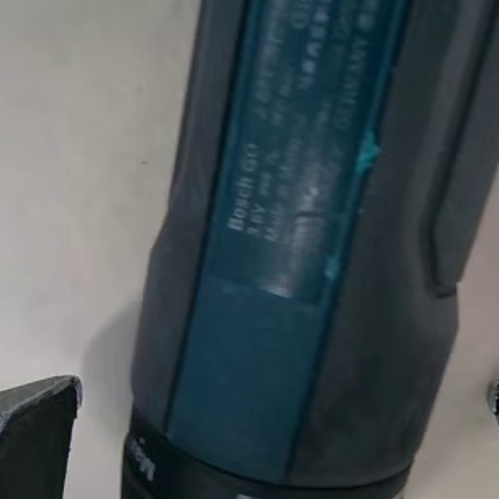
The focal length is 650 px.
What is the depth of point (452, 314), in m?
0.081
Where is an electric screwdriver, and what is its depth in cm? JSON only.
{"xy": [362, 61], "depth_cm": 6.2}
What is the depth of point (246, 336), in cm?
7.4
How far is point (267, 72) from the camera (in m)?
0.065
